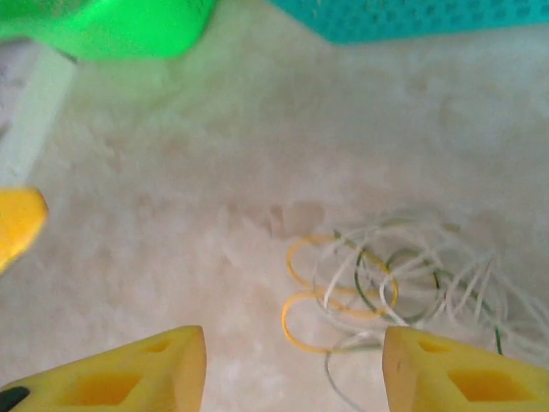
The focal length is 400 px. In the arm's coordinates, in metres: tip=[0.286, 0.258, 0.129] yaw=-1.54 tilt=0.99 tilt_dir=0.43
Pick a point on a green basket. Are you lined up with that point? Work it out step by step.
Green basket: pixel (96, 2)
Spot straight below the gripper: (421, 361)
Error right in the image: about -0.161 m
Error up in the image: about 0.225 m
Image right, in the arm's axes = (cos(yaw), sin(yaw)) = (cos(-1.54), sin(-1.54)) = (0.031, -1.000)
Image up, in the arm's axes = (-sin(yaw), cos(yaw)) = (1.000, 0.031)
Move = error right * image right + error up * image up = -0.161 * (0.031, -1.000) + 0.225 * (1.000, 0.031) = (0.220, 0.168) m
Goal = tip + move = (0.286, 0.258) + (0.220, 0.168) = (0.506, 0.426) m
Length of the move = sqrt(0.220^2 + 0.168^2) = 0.277 m
Lined up (within 0.02 m)? 0.277 >= 0.02, so no
